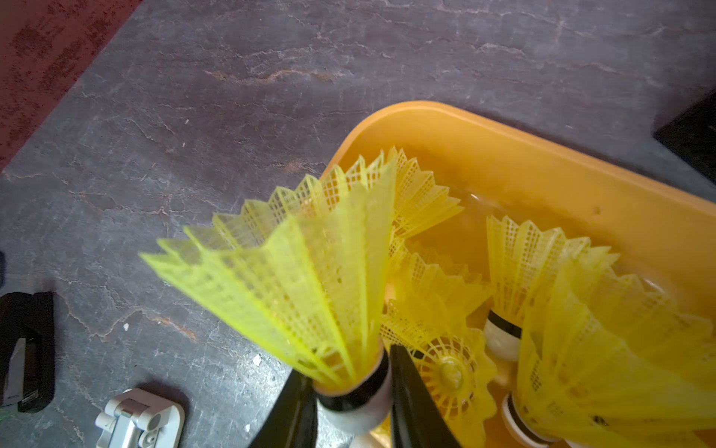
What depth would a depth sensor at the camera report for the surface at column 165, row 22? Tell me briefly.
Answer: It's roughly 14 inches from the lens.
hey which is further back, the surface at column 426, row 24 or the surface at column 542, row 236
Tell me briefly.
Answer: It would be the surface at column 426, row 24.
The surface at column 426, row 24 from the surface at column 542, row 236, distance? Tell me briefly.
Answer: Straight line: 9 inches.
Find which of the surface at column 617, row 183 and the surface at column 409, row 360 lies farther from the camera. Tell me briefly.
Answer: The farther one is the surface at column 617, row 183.
